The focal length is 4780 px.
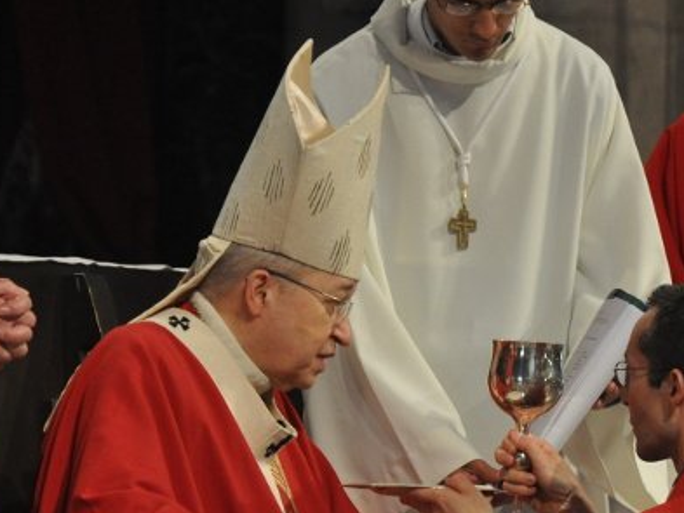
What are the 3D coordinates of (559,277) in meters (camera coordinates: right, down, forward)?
(0.43, 0.04, 9.50)

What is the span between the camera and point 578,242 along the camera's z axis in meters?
9.53

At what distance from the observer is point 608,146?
380 inches

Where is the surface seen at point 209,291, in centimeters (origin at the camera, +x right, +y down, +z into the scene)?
(-24, 6, 854)

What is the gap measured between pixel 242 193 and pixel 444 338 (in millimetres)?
974

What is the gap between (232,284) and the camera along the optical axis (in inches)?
334

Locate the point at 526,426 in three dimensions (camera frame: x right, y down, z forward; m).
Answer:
(0.32, 0.29, 8.25)

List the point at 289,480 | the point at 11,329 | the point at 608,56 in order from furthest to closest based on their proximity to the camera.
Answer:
the point at 608,56
the point at 289,480
the point at 11,329

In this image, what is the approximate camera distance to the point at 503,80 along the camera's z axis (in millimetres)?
9659

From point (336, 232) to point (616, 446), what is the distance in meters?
1.28

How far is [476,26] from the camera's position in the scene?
30.4 ft

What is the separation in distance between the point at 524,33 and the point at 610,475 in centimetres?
92

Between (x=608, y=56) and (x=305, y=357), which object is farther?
(x=608, y=56)

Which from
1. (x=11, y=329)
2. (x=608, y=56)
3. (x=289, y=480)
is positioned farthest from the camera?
(x=608, y=56)

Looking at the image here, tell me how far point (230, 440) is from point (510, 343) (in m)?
0.55

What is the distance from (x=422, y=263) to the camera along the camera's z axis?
373 inches

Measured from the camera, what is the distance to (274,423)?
27.7ft

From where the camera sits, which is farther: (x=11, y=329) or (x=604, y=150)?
(x=604, y=150)

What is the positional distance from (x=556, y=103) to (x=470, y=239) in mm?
356

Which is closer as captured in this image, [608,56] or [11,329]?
[11,329]

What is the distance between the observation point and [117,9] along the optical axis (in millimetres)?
13633

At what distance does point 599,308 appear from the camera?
883 centimetres

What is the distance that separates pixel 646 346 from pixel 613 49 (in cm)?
497
